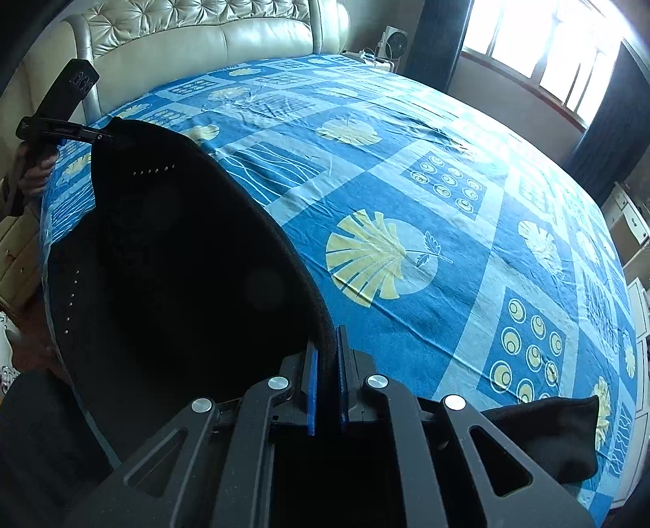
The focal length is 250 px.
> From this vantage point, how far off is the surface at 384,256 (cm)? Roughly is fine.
~27 centimeters.
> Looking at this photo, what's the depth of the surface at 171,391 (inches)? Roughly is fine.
~5 inches.
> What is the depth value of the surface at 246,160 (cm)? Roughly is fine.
~35 centimeters.
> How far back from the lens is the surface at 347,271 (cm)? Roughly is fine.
~26 centimeters.
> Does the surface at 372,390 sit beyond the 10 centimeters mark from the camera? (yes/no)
No.
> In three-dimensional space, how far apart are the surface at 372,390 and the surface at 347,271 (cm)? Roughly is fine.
~19 centimeters.
